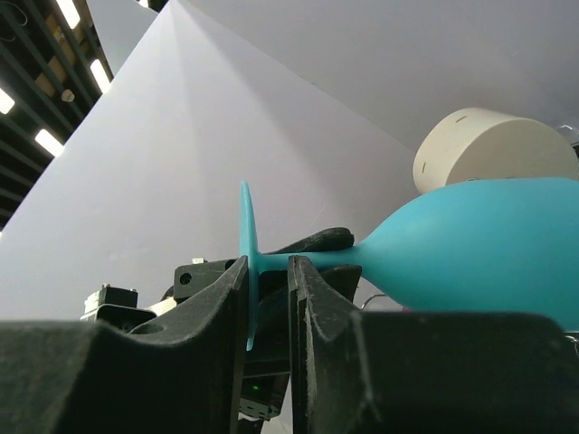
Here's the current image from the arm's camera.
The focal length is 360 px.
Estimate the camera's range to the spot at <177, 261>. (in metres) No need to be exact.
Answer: 0.86 m
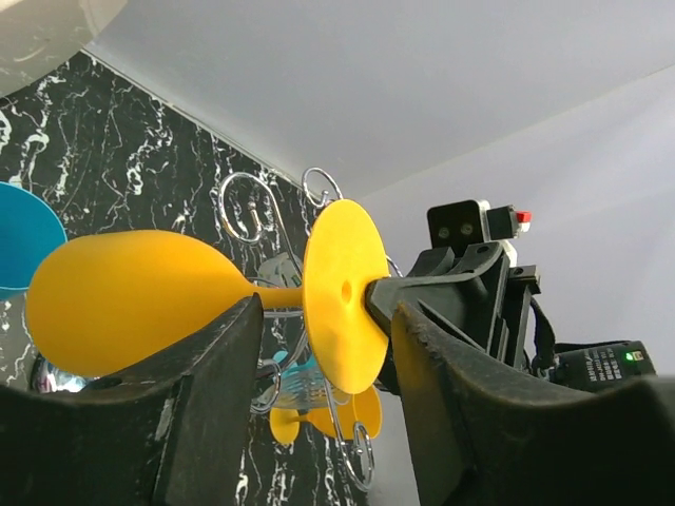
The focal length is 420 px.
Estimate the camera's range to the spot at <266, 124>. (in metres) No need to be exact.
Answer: 0.82 m
